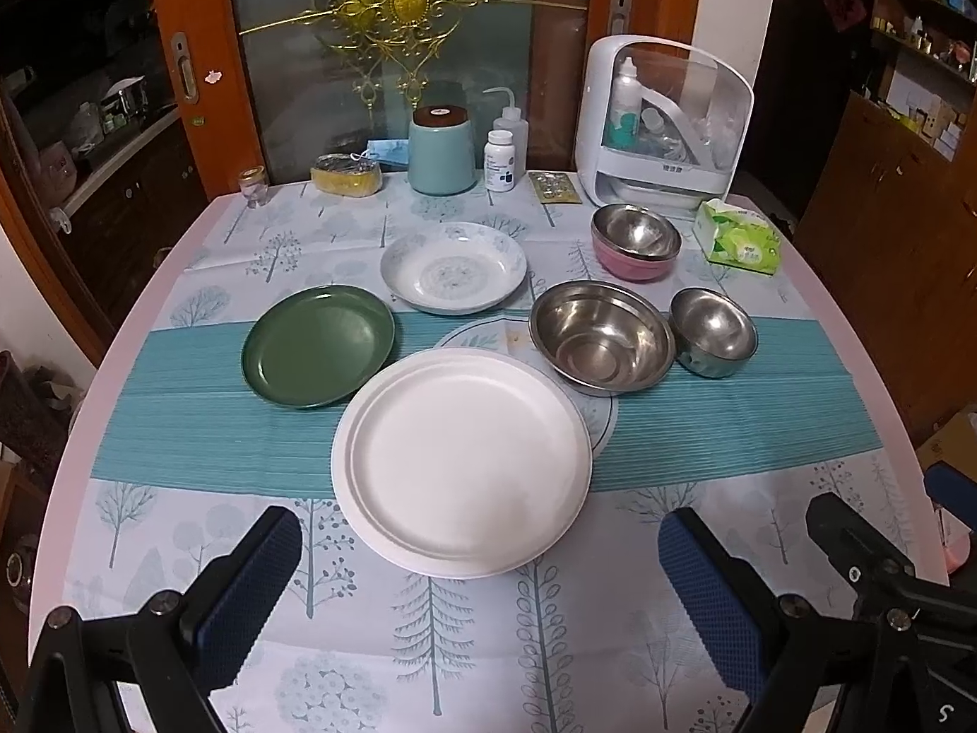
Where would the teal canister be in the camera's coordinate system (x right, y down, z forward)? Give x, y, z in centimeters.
-5.2, -37.8, 58.7

